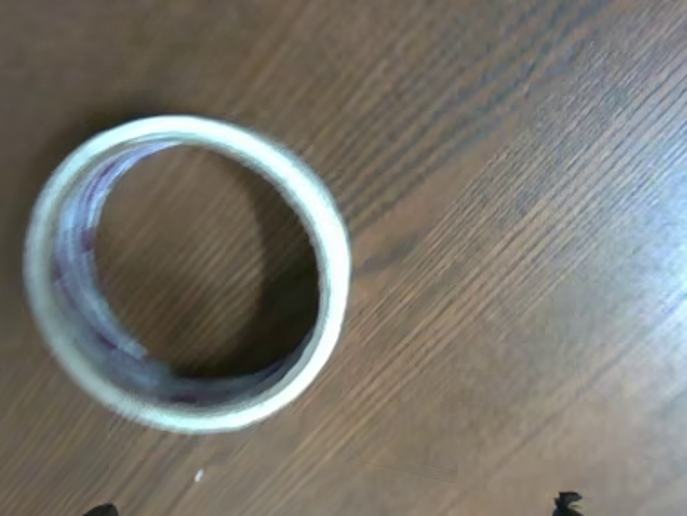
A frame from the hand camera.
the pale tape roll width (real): 9.2 cm
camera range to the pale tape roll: 18.1 cm
